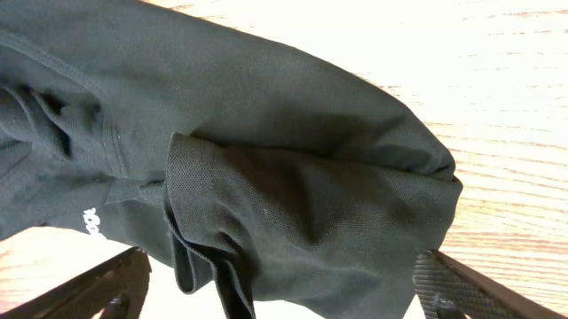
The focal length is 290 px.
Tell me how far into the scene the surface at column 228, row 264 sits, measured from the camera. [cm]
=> 16.9 centimeters
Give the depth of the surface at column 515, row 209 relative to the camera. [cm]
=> 17.5 centimeters
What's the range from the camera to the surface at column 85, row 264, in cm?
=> 27.1 centimeters
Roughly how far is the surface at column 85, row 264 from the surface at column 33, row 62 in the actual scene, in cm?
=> 18.6 centimeters
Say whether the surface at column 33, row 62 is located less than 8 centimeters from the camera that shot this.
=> no
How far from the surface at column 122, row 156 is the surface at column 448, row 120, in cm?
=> 20.3 centimeters
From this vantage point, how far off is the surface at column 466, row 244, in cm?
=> 18.7 centimeters
